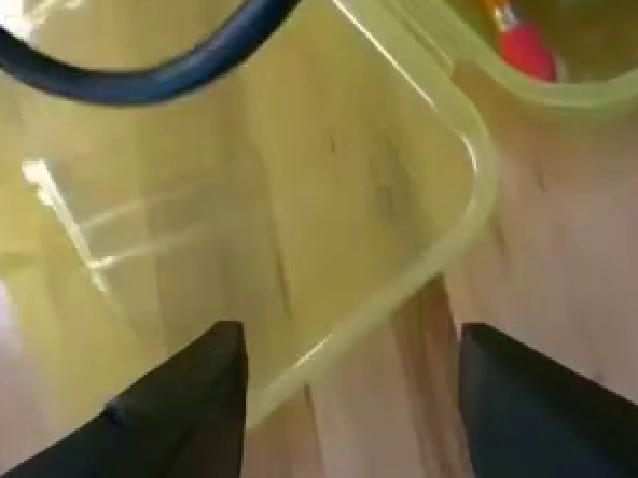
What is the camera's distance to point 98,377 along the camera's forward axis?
0.220 metres

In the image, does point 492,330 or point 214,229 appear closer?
point 492,330

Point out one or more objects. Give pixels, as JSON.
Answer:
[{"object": "black cable", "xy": [139, 82]}]

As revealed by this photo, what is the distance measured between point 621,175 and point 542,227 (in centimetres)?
2.3

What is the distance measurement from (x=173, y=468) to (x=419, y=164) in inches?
5.64

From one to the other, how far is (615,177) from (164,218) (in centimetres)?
13.1

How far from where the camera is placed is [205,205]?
215mm

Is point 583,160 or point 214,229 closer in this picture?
point 583,160

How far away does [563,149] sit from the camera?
0.591ft

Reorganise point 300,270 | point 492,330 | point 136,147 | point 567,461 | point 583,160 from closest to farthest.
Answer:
1. point 567,461
2. point 492,330
3. point 583,160
4. point 300,270
5. point 136,147

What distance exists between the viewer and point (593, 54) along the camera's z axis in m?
0.181

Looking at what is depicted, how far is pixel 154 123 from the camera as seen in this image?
22.6 cm

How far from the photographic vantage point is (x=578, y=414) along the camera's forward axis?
0.075 metres

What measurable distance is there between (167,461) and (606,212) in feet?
0.469

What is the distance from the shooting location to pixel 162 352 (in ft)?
0.700

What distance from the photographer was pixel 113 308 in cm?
22.2

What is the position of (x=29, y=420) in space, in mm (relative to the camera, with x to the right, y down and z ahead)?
(-96, 60, 227)

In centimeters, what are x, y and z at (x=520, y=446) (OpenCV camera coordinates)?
(2.4, 2.5, 8.4)
